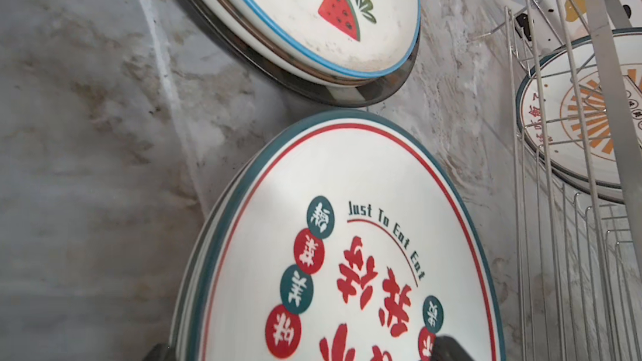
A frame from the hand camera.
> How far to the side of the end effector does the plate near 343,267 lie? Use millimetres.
right: 18 millimetres
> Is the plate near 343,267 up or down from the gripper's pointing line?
down
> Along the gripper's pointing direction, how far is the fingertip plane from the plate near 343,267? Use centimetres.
7.0 centimetres
